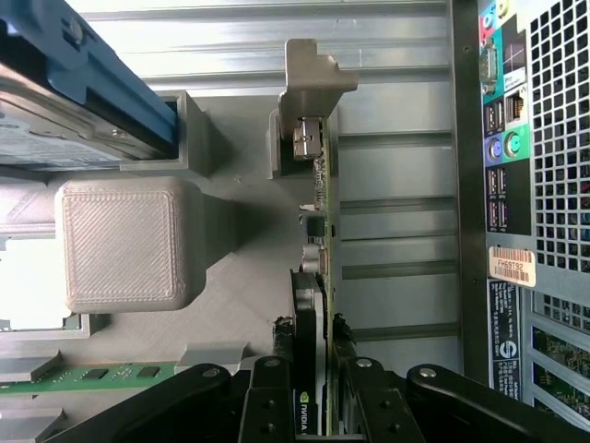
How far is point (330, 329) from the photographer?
0.137 meters

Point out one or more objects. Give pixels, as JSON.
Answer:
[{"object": "gpu", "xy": [321, 185]}]

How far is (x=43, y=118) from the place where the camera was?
106 millimetres

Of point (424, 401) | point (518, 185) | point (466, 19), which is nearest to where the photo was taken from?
point (424, 401)

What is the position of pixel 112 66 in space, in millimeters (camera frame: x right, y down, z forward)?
(-56, -49, 110)

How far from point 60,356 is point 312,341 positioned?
168 mm

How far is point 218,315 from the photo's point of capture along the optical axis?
0.715ft

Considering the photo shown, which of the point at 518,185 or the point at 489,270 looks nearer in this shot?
the point at 518,185

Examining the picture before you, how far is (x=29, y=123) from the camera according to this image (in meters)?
0.109

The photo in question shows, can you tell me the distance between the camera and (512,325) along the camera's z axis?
21.0cm

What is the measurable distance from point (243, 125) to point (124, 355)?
0.508 ft

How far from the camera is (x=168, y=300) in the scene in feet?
0.249

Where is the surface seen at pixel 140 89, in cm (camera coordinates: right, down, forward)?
(-5.8, -5.1, 13.5)

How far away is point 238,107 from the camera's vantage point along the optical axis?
0.216 m

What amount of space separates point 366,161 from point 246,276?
10.1 cm

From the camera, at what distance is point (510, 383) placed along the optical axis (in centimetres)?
21.1

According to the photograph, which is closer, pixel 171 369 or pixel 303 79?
pixel 303 79

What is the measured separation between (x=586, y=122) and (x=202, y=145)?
0.573 feet
